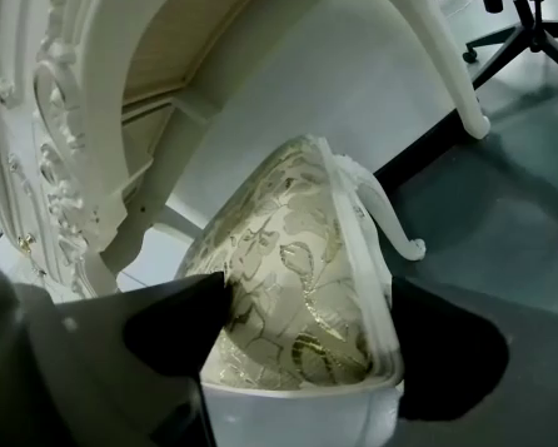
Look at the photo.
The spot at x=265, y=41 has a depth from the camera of 0.273 m.
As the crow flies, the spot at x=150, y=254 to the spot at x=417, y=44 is 1.374 m.
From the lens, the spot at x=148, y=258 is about 0.995 m away.
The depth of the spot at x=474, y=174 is 0.336 m.
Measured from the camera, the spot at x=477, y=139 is 0.340 m away.
